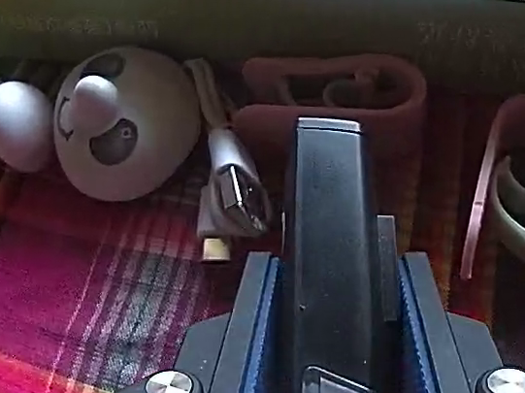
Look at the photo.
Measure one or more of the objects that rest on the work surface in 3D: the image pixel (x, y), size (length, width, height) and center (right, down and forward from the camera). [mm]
1. white round device: [124, 119]; [39, 34, 27]; [-35, -17, 152] mm

